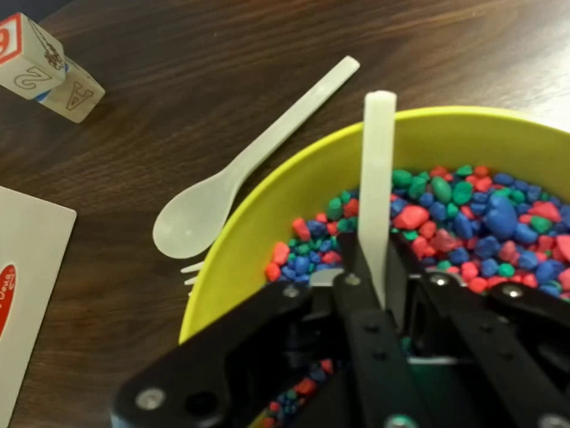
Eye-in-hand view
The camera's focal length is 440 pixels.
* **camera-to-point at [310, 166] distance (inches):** 8
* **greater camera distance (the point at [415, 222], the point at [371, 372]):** point at [415, 222]
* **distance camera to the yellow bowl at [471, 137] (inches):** 7
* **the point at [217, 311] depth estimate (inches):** 7
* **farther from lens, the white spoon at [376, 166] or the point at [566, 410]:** white spoon at [376, 166]
